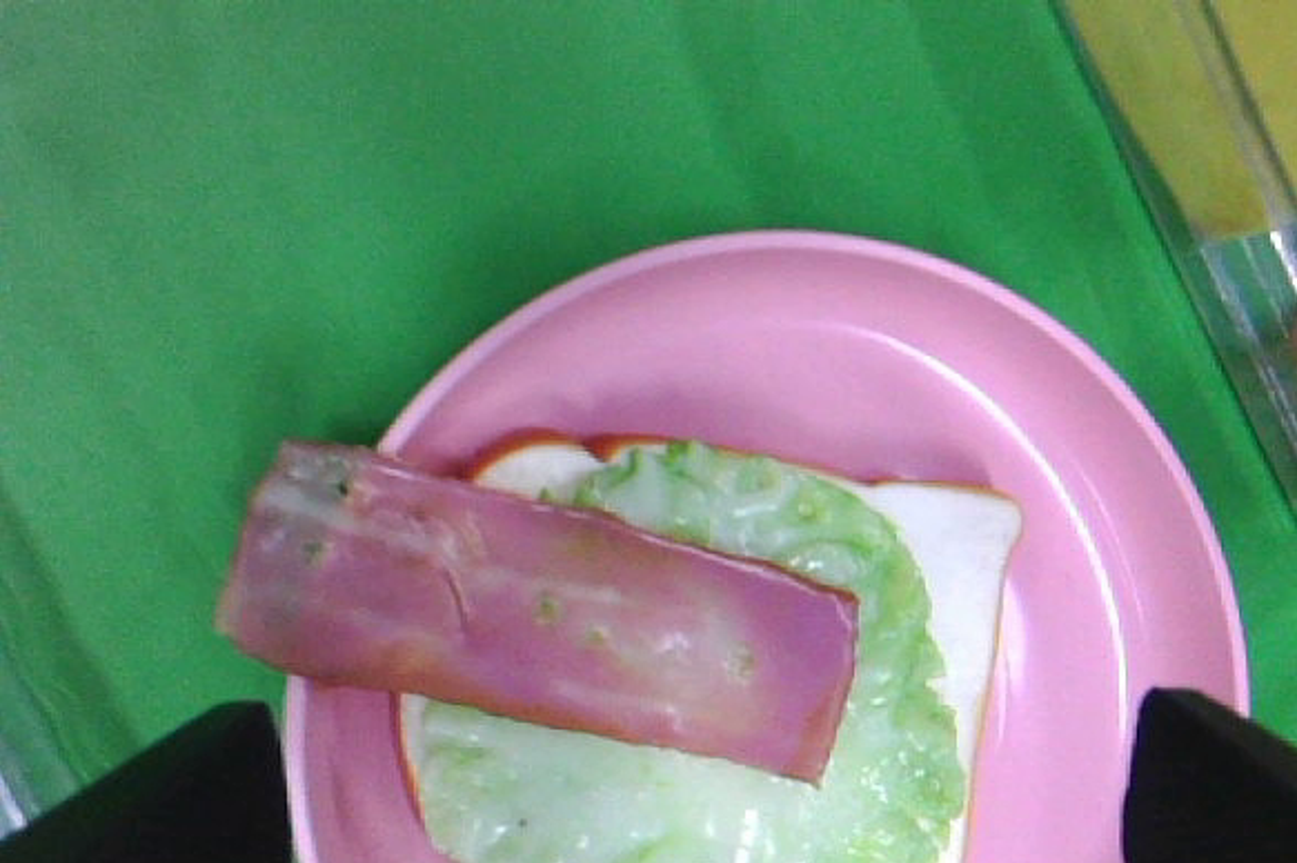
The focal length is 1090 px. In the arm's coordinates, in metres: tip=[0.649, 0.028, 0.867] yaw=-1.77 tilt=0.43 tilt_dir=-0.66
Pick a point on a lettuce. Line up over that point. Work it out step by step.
Lettuce: at (710, 855)
Where the gripper would land: (592, 651)
Offset right in the picture ≈ 0.026 m
Offset up in the picture ≈ -0.044 m
Picture right, in the arm's axes = (cos(yaw), sin(yaw)) = (cos(-1.77), sin(-1.77)) = (-0.198, -0.980)
Picture up, in the arm's axes = (-sin(yaw), cos(yaw)) = (0.980, -0.198)
Move = offset right · picture right + offset up · picture up = 0.026 · (-0.198, -0.980) + (-0.044) · (0.980, -0.198) = (-0.048, -0.017) m
Goal = tip + move = (0.649, 0.028) + (-0.048, -0.017) = (0.601, 0.011) m
Length of the move = √((-0.048)² + (-0.017)²) = 0.051 m
Lined up before moving (within 0.02 m)? 0.051 ≥ 0.02, so no
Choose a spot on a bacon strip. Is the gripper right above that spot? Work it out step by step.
Bacon strip: at (543, 612)
Where the gripper would land: (592, 651)
Offset right in the picture ≈ -0.011 m
Offset up in the picture ≈ 0.007 m
Picture right, in the arm's axes = (cos(yaw), sin(yaw)) = (cos(-1.77), sin(-1.77)) = (-0.198, -0.980)
Picture up, in the arm's axes = (-sin(yaw), cos(yaw)) = (0.980, -0.198)
Move = offset right · picture right + offset up · picture up = -0.011 · (-0.198, -0.980) + 0.007 · (0.980, -0.198) = (0.009, 0.009) m
Goal = tip + move = (0.649, 0.028) + (0.009, 0.009) = (0.658, 0.037) m
Length of the move = √(0.009² + 0.009²) = 0.013 m
Lined up (within 0.02 m)? 0.013 < 0.02, so yes
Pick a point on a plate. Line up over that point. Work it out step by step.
Plate: at (1088, 468)
Where the gripper would land: (592, 651)
Offset right in the picture ≈ 0.118 m
Offset up in the picture ≈ 0.040 m
Picture right, in the arm's axes = (cos(yaw), sin(yaw)) = (cos(-1.77), sin(-1.77)) = (-0.198, -0.980)
Picture up, in the arm's axes = (-sin(yaw), cos(yaw)) = (0.980, -0.198)
Move = offset right · picture right + offset up · picture up = 0.118 · (-0.198, -0.980) + 0.040 · (0.980, -0.198) = (0.016, -0.124) m
Goal = tip + move = (0.649, 0.028) + (0.016, -0.124) = (0.665, -0.096) m
Length of the move = √(0.016² + (-0.124)²) = 0.125 m
Lined up before moving (within 0.02 m)? 0.125 ≥ 0.02, so no
